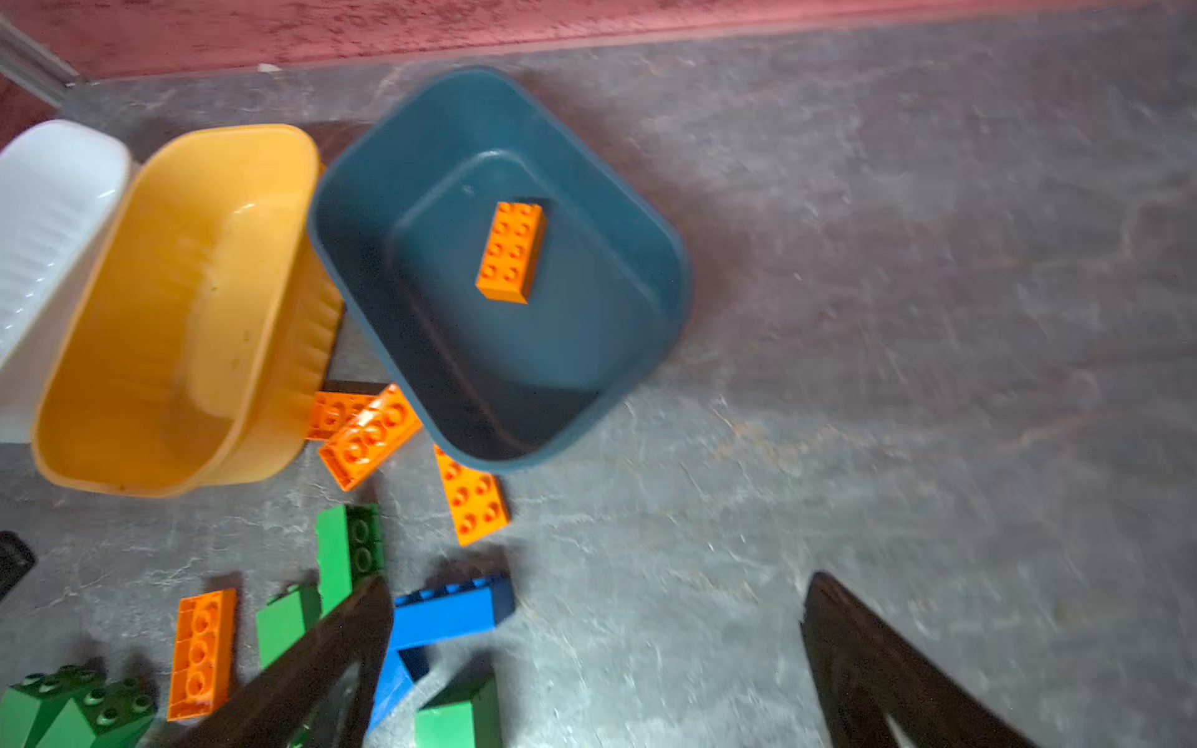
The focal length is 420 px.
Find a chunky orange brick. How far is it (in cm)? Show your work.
Position in the image: (517, 227)
Opposite edges: (500, 300), (521, 203)
Span in pixels = sqrt((521 - 500)^2 + (300 - 203)^2) = 99 px
True span ≈ 6.6 cm
Depth = focal length * true span / span in pixels = 420 * 6.6 / 99 = 28.0 cm
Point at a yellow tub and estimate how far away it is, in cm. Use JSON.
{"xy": [193, 359], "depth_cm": 34.0}
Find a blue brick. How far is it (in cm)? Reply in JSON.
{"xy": [451, 611], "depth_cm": 22.6}
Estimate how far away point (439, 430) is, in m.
0.218
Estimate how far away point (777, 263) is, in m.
0.278
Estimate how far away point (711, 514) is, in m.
0.245
